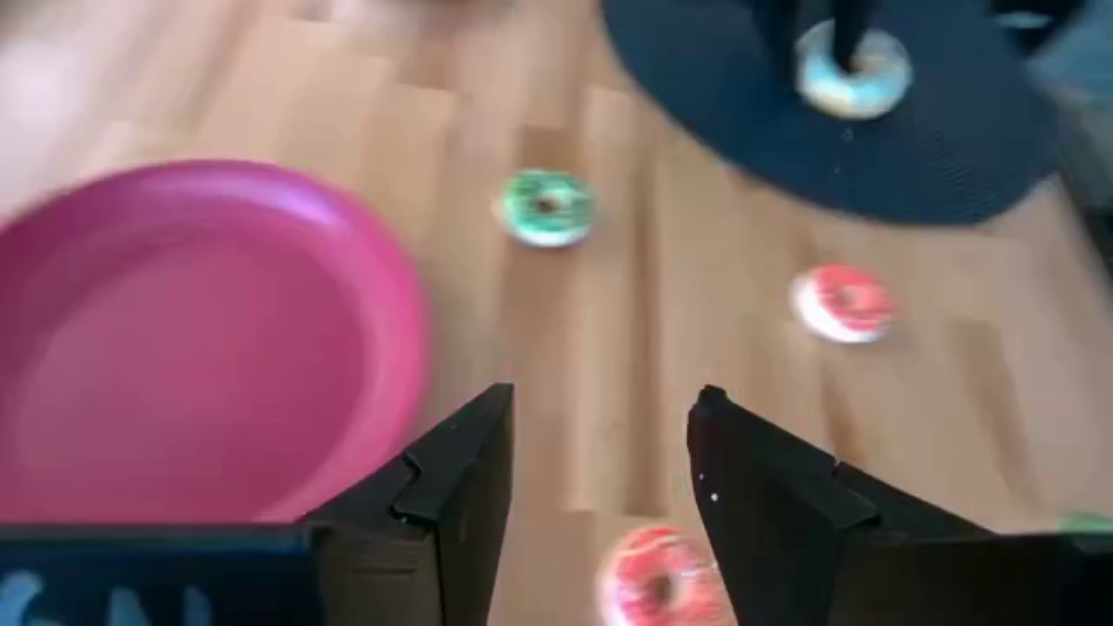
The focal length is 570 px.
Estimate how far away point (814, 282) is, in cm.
31.6
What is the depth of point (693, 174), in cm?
36.3
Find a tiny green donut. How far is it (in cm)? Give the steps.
Pixel: (546, 206)
Endpoints: (500, 203), (591, 215)
Size in pixels = √((591 - 500)² + (215 - 203)²) = 92 px
Physical size ≈ 5.1 cm
Depth = focal length · physical size / size in pixels = 570 · 5.1 / 92 = 31.6 cm
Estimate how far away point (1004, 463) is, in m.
0.295
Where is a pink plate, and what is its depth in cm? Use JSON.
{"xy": [214, 305], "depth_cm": 26.2}
